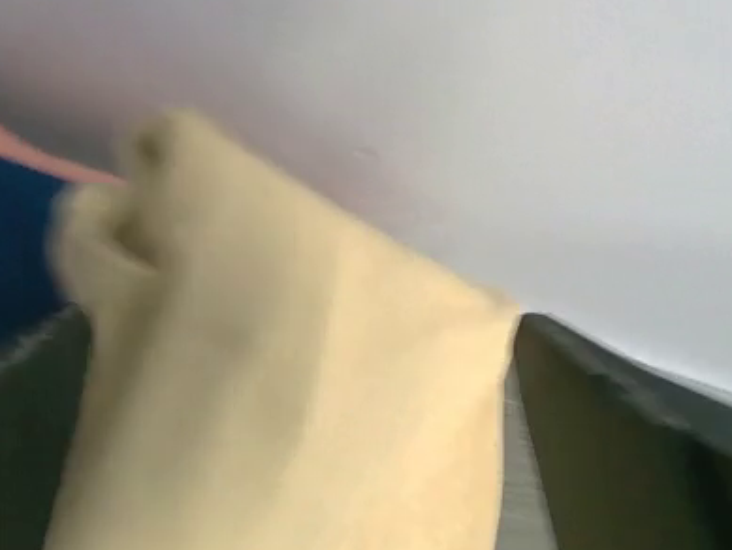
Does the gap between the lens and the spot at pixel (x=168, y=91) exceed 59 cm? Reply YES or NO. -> NO.
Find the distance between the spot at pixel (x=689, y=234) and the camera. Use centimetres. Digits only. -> 37.8
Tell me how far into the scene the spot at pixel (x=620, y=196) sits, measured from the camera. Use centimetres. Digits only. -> 34.9
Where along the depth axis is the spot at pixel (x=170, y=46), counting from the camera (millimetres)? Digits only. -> 275
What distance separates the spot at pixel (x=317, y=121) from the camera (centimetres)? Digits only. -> 31.4
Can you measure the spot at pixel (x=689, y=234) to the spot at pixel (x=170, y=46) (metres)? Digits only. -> 0.267
